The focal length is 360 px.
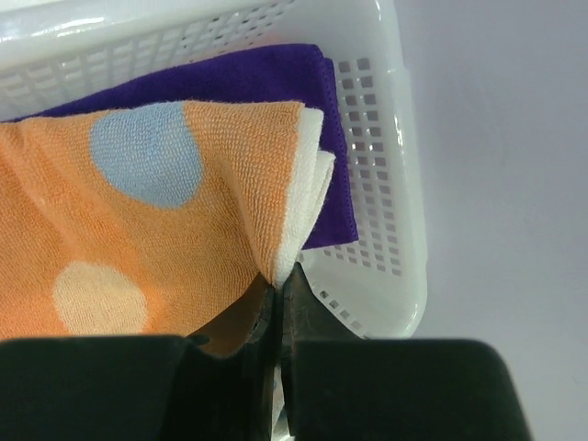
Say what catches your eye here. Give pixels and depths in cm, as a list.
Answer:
- orange dotted towel (138, 220): 15.5 cm
- dark purple towel (239, 78): 20.0 cm

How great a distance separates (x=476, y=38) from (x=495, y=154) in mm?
57

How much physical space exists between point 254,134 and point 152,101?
0.097 meters

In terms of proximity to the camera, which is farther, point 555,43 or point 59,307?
point 59,307

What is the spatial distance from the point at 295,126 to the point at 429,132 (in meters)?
0.117

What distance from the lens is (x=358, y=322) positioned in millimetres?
296

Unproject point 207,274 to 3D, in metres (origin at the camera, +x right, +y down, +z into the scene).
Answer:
(-0.040, 0.023, 0.164)

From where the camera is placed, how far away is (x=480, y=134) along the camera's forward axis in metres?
0.184

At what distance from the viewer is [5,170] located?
15.2cm

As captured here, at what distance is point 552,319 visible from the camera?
208 mm

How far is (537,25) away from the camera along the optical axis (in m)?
0.140

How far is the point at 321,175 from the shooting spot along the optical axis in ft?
0.436

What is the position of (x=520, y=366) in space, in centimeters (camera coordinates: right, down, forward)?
(15.7, 10.0, 25.1)

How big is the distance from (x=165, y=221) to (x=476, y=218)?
17.2cm

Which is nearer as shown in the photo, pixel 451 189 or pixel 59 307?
pixel 59 307

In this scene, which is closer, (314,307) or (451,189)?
(314,307)

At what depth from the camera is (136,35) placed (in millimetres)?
141

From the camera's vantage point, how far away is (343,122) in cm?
23.6
